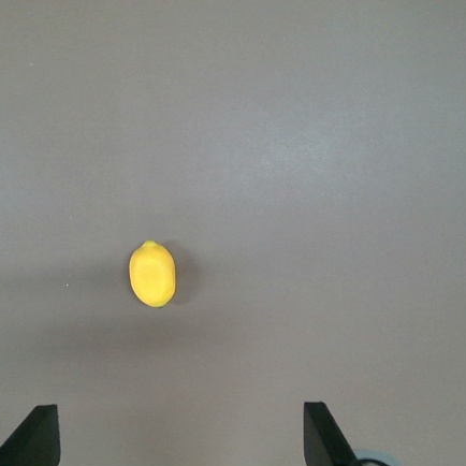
1. Estimate the left/right move needed to align the gripper with the lemon at (153, 265). (in inches)
2.3 inches left
2. what depth is the lemon at (153, 265) at
(in inches)
21.6 inches
3. Compute the up-down displacement of the lemon at (153, 265) from the gripper's pointing axis in the gripper's frame. (in inches)
0.3 inches up
